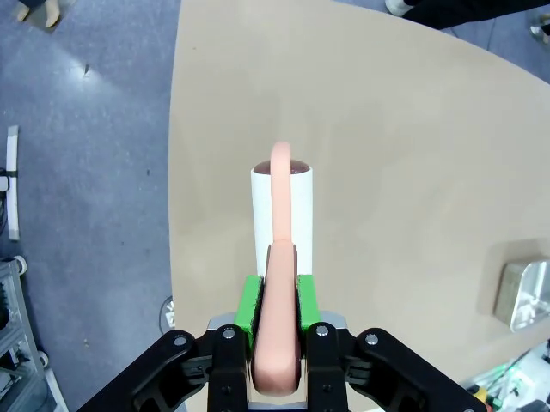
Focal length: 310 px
camera to the spot at (x=87, y=210) distance pls
(in m) Roughly is fine. Number only.
1.08

Work out how far the spot at (x=449, y=172) is from the camera's viewpoint. (in m) Roughly is fine. Number only.
0.40

distance camera the spot at (x=161, y=362)
(in m) Roughly is fine. Number only.
0.10

What's the range from the camera to the spot at (x=52, y=316)? (in m) Roughly is fine. Number only.
1.09

how far is the spot at (x=87, y=210) from the spot at (x=449, y=172) in real life
(in m) Roughly is fine. Number only.
1.20

